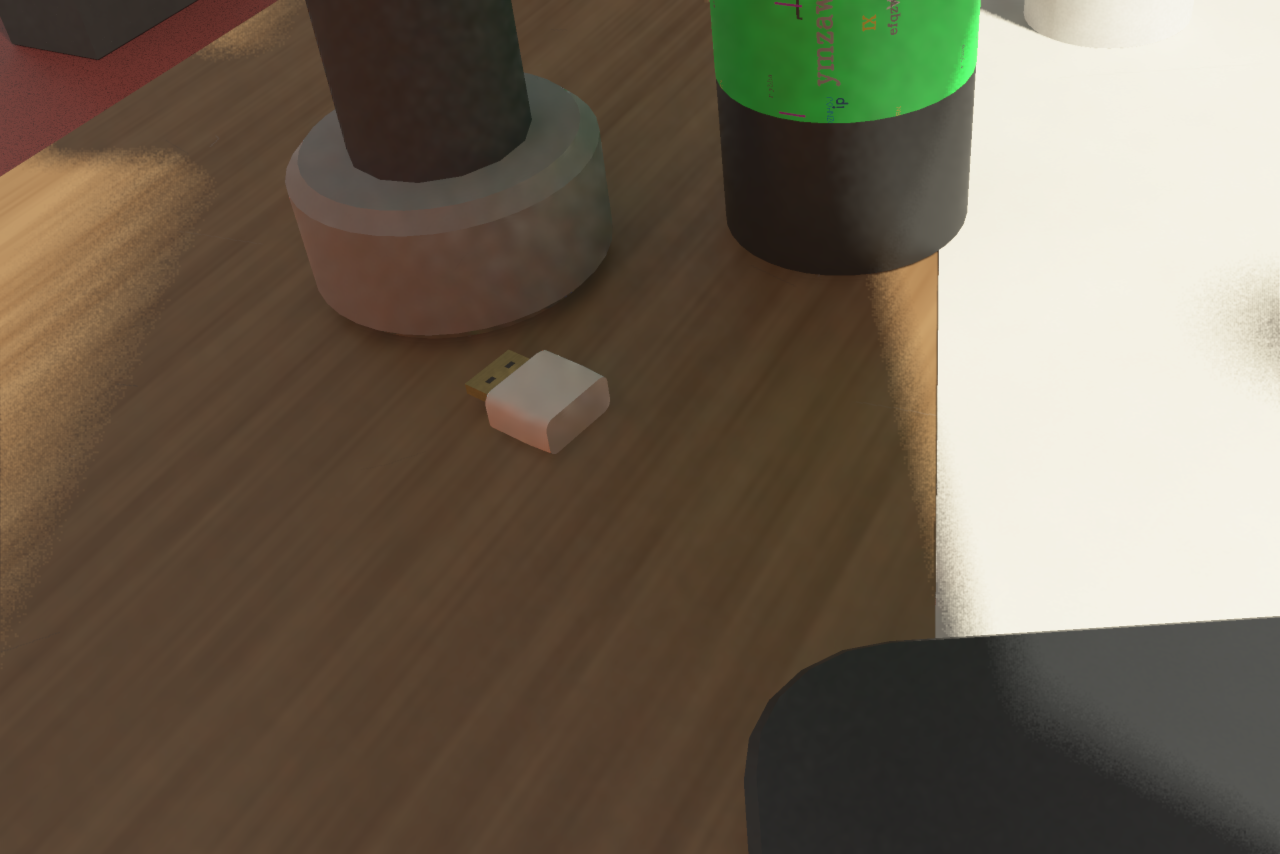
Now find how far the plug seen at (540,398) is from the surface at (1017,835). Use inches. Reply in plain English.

The distance is about 5 inches.

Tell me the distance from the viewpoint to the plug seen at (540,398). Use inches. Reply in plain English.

About 11 inches from the camera.

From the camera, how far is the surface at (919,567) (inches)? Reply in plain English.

Roughly 10 inches.

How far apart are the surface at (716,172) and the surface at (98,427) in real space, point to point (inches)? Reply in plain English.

Approximately 7 inches.

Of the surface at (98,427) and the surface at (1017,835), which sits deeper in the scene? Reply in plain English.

That's the surface at (98,427).

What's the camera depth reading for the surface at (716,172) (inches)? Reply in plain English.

Depth: 14 inches.

